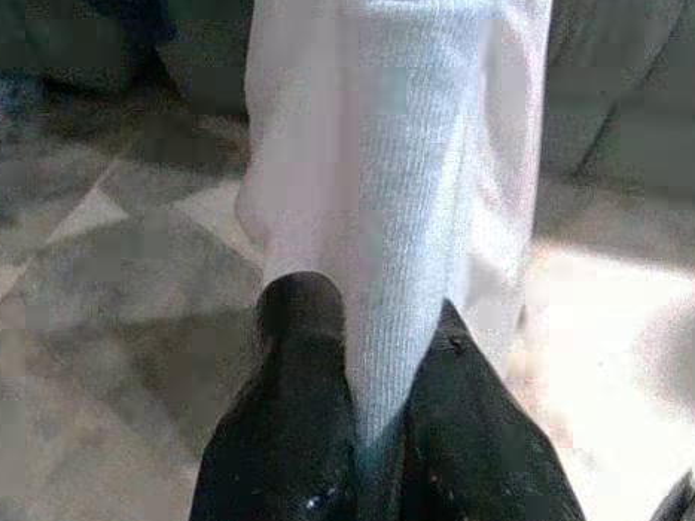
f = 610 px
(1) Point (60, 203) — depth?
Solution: Point (60, 203) sits about 38.5 in away.
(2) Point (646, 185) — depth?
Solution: Point (646, 185) sits about 38.4 in away.
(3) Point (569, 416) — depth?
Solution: Point (569, 416) sits about 32.5 in away.
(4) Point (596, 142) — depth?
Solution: Point (596, 142) sits about 36.0 in away.
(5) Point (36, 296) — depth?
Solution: Point (36, 296) sits about 34.7 in away.
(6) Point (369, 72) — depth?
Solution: Point (369, 72) sits about 2.5 in away.
